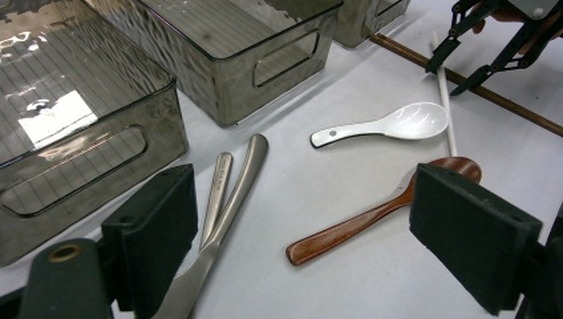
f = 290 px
> Compute the depth of the spot at pixel (x=507, y=148) in camera coordinates. Report lengths in metres.
0.289 m.
> Compute the depth of the wooden spoon near (x=359, y=222) in camera coordinates. Report lengths in metres.
0.224 m.
> Compute the depth of the white spoon near (x=399, y=122) in camera coordinates. Report lengths in metres.
0.277 m.
> Compute the depth of the spot at pixel (x=495, y=132) in camera coordinates. Report lengths in metres.
0.301 m.
> Compute the depth of the spot at pixel (x=19, y=31) in camera coordinates. Report lengths in metres.
0.317 m.
